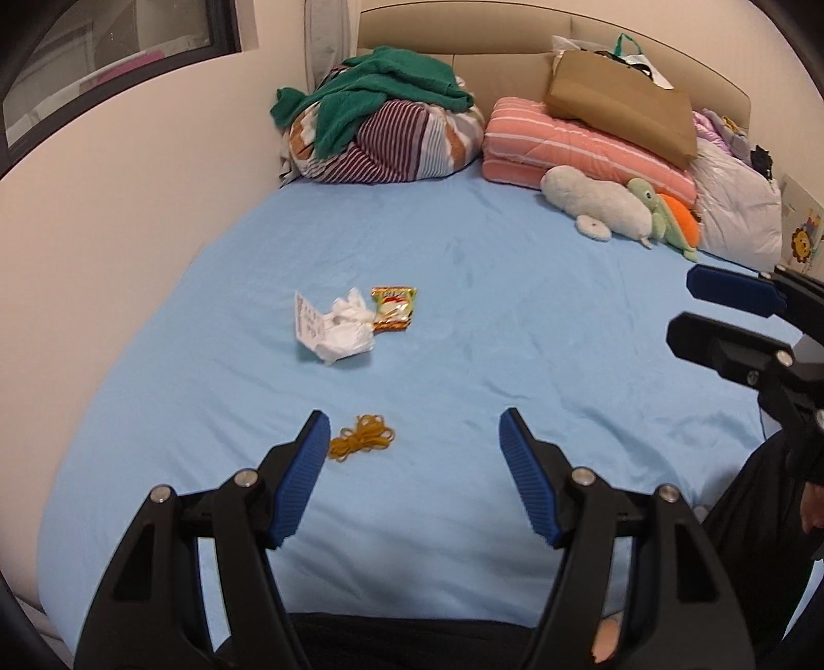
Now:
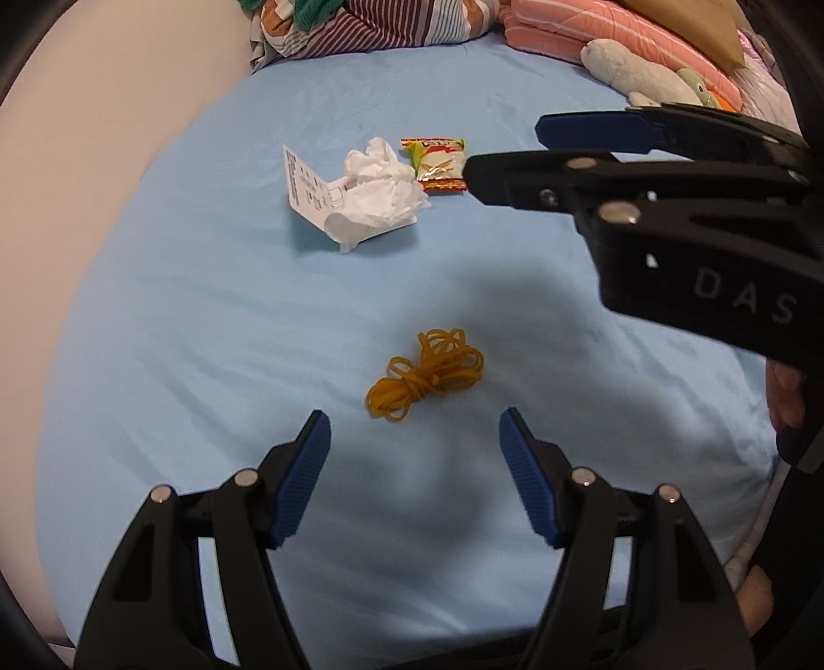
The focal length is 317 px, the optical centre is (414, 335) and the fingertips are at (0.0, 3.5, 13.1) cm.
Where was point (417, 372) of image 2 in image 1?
[354, 436]
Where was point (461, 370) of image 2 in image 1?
[378, 438]
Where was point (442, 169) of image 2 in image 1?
[391, 315]
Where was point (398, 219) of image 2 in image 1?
[358, 349]
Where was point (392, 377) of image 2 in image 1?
[341, 438]
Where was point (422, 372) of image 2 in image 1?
[356, 436]
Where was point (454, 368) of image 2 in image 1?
[374, 436]
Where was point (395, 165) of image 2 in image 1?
[362, 311]
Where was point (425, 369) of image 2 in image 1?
[358, 434]
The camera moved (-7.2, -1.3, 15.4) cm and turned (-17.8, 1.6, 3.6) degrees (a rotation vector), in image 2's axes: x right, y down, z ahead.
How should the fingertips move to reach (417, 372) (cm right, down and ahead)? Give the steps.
In image 1: (354, 436)
Lens distortion: small
Corrected for the turn = (354, 436) rotated by (17.8, -1.6, -3.6) degrees = (351, 338)
Disparity in x = 351 - 417 = -66 px
Pixels from centre = 351 - 414 = -63 px
Depth = (focal length * move right - pixels from centre * move ahead) / disparity = (317 * (-7.2) - (-63) * 15.4) / (-66) = (-2282.4 - (-970.2)) / (-66) = -1312.2 / (-66) = 19.9 cm
Right of the camera = (x - centre x) * depth / focal length = (417 - 414) * 19.9 / 317 = 0.2 cm
Down from the camera = (y - centre y) * depth / focal length = (372 - 335) * 19.9 / 317 = 2.3 cm
From the fingertips = (right, down, depth) - fingertips = (0.2, 2.3, 19.9) - (0.0, 3.5, 13.1) = (0.2, -1.2, 6.8) cm
Would the fingertips close on that exact spot? no
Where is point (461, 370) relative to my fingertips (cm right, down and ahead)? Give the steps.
In image 1: (378, 438)
Lens distortion: small
Corrected for the turn = (378, 438) rotated by (17.8, -1.6, -3.6) degrees = (374, 339)
Disparity in x = 374 - 461 = -87 px
Pixels from centre = 374 - 414 = -40 px
Depth = (focal length * move right - pixels from centre * move ahead) / disparity = (317 * (-7.2) - (-40) * 15.4) / (-87) = (-2282.4 - (-616)) / (-87) = -1666.4 / (-87) = 19.2 cm
Right of the camera = (x - centre x) * depth / focal length = (461 - 414) * 19.2 / 317 = 2.8 cm
Down from the camera = (y - centre y) * depth / focal length = (370 - 335) * 19.2 / 317 = 2.1 cm
From the fingertips = (right, down, depth) - fingertips = (2.8, 2.1, 19.2) - (0.0, 3.5, 13.1) = (2.8, -1.4, 6.1) cm
Would the fingertips close on that exact spot? no
